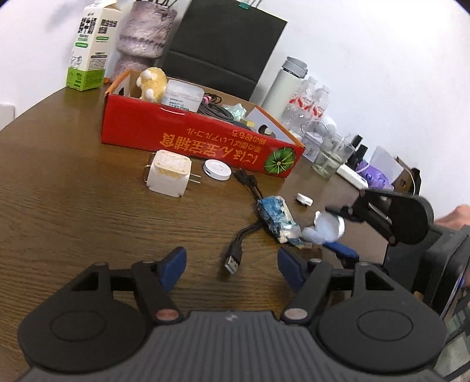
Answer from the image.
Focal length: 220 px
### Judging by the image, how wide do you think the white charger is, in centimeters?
4.3

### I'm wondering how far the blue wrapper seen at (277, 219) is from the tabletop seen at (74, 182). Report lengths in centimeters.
23.0

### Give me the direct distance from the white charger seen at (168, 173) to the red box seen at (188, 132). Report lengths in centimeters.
8.9

